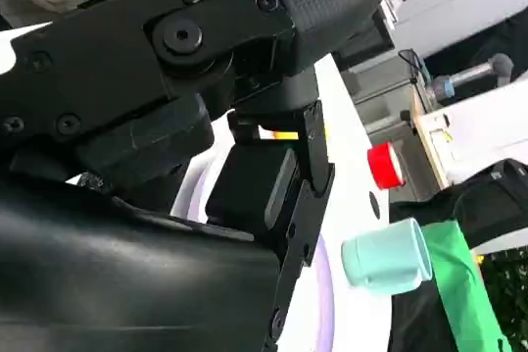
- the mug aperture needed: 10.9 centimetres
